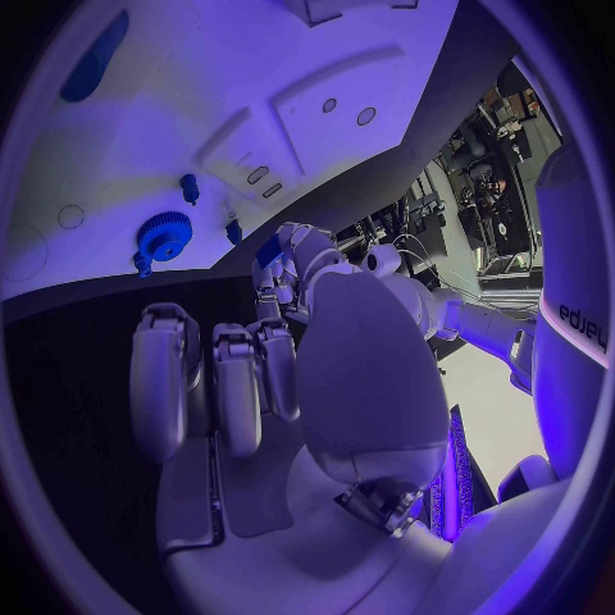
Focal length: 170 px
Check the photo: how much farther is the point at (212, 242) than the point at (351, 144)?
7.2cm
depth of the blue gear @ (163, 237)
13.3cm
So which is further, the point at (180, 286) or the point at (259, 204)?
the point at (180, 286)
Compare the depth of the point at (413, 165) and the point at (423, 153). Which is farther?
the point at (413, 165)
